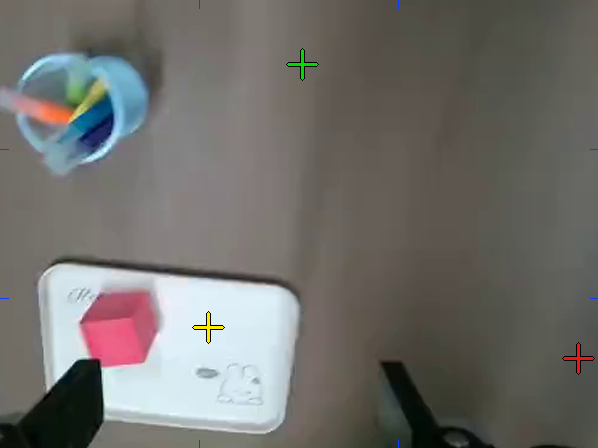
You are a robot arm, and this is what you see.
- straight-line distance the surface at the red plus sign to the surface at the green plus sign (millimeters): 492
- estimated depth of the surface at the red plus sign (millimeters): 604
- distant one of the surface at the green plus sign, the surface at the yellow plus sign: surface at the yellow plus sign
